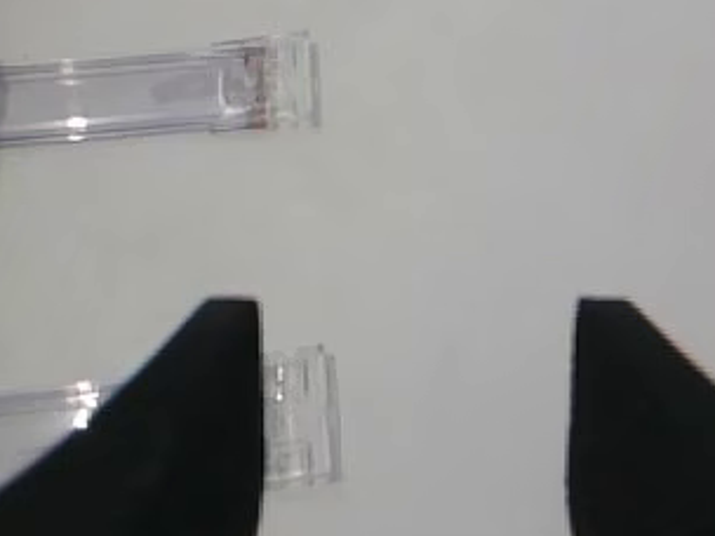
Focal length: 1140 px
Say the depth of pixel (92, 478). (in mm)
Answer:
85mm
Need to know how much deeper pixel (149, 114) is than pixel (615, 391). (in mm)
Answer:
302mm
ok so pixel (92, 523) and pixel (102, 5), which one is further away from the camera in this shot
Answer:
Pixel (102, 5)
